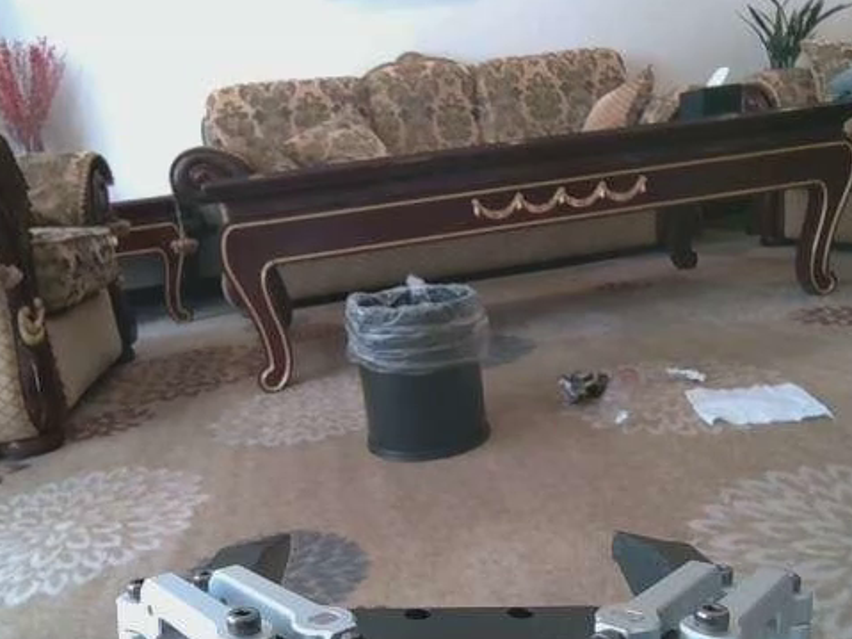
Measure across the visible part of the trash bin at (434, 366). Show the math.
Real size ≈ 19.7 cm
Opposite edges: (362, 375), (478, 362)
Apparent size = √((478 − 362)² + (375 − 362)²) = 117 px
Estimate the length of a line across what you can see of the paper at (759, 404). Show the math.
Real size ≈ 20.8 cm
Opposite edges: (695, 408), (819, 401)
Apparent size = √((819 − 695)² + (408 − 401)²) = 124 px
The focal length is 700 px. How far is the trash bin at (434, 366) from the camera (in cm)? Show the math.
Distance from the camera = focal length × real size / apparent size = 700 × 19.7 / 117 = 117.9 cm
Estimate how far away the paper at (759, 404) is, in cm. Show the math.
Distance from the camera = focal length × real size / apparent size = 700 × 20.8 / 124 = 117.4 cm
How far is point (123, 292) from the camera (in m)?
2.231
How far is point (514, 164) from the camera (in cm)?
169.2
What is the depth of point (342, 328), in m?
2.318
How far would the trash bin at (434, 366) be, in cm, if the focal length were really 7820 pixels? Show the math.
Distance from the camera = focal length × real size / apparent size = 7820 × 19.7 / 117 = 1316.7 cm
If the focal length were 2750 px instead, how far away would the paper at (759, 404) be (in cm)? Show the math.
Distance from the camera = focal length × real size / apparent size = 2750 × 20.8 / 124 = 461.3 cm
